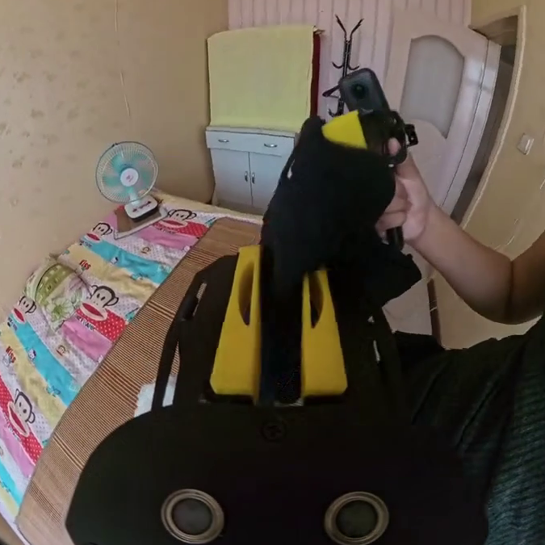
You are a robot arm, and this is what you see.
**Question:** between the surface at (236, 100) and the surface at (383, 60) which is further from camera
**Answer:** the surface at (236, 100)

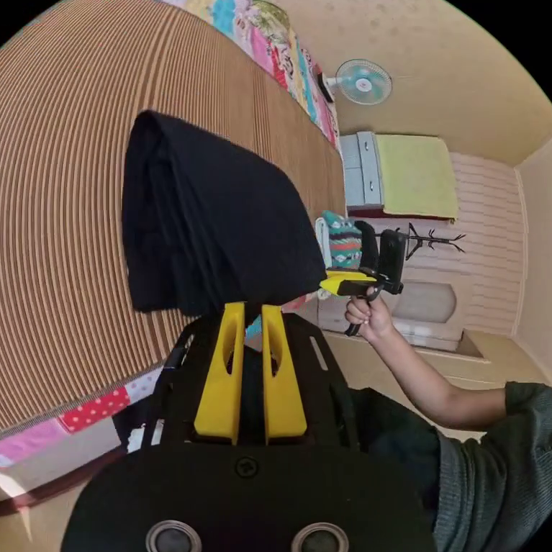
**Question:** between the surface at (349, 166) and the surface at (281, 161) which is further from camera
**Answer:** the surface at (349, 166)

